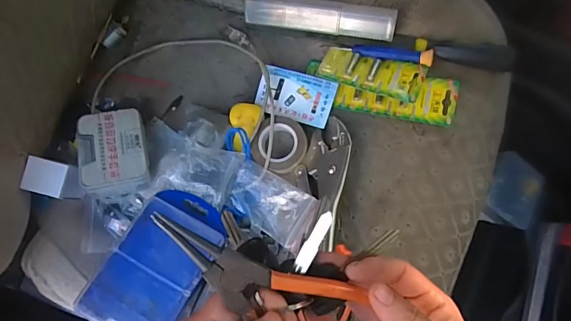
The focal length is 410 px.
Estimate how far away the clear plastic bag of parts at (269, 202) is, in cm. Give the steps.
Endpoints: (233, 184), (309, 229)
Real span: about 9.6 cm
Apparent span = sqrt((309 - 233)^2 + (229 - 184)^2) = 88 px
Distance = focal length * real span / apparent span = 410 * 9.6 / 88 = 44.7 cm
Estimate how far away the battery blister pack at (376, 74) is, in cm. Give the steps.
Endpoints: (322, 58), (421, 86)
Real span: about 11.4 cm
Apparent span = sqrt((421 - 322)^2 + (86 - 58)^2) = 103 px
Distance = focal length * real span / apparent span = 410 * 11.4 / 103 = 45.4 cm
